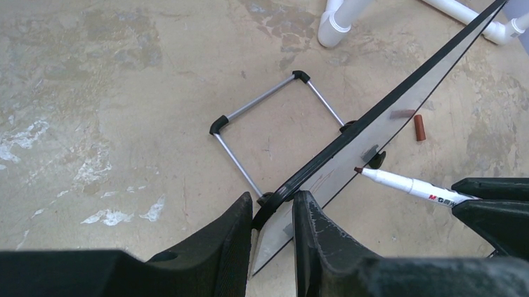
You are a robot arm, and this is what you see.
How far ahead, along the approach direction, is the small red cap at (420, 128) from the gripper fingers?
~244 mm
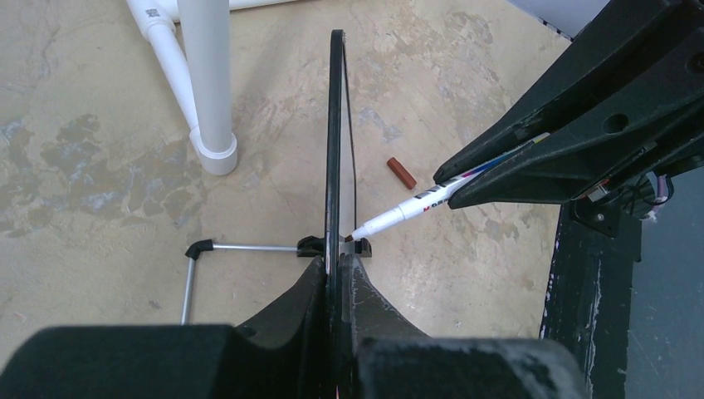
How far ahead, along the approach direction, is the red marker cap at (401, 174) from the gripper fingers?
~212 mm
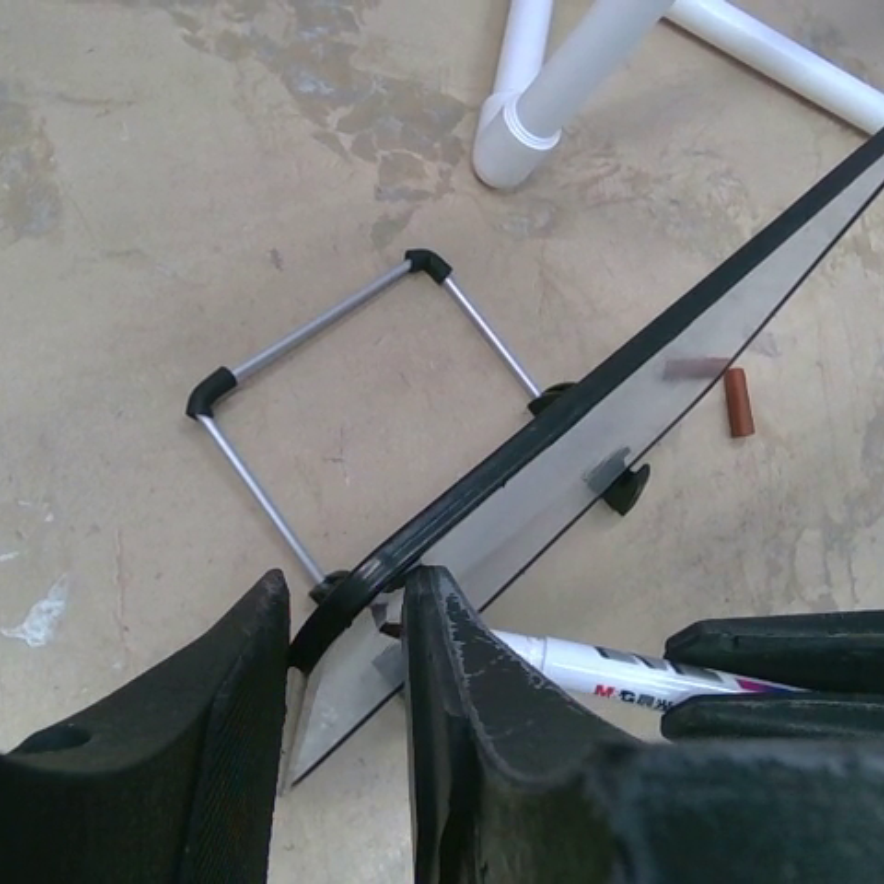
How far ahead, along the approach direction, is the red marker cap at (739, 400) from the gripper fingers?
~243 mm
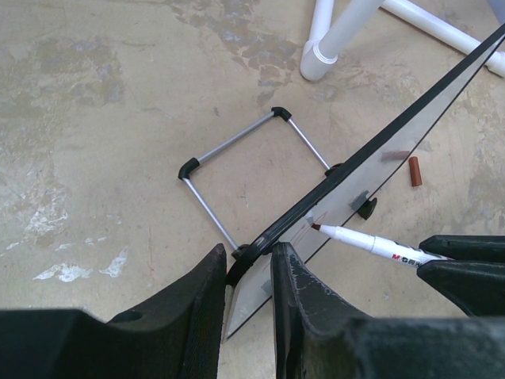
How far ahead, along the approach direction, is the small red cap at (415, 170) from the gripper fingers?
~244 mm
